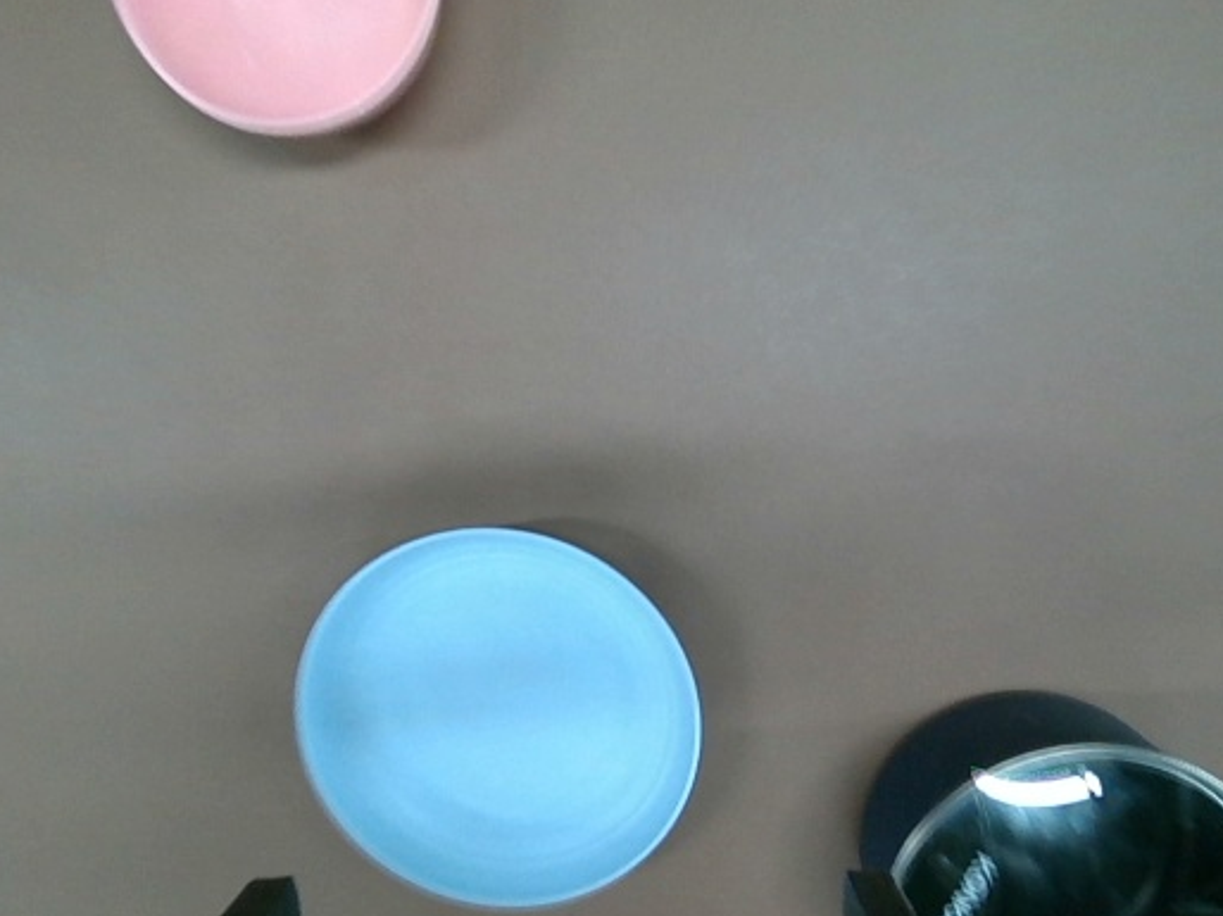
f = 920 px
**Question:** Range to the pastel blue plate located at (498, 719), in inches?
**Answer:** It's about 18.4 inches away.

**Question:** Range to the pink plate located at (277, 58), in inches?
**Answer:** It's about 16.0 inches away.

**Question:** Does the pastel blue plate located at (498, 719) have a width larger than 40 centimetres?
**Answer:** No

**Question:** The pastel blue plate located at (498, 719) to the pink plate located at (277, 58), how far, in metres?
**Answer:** I get 0.324 metres.

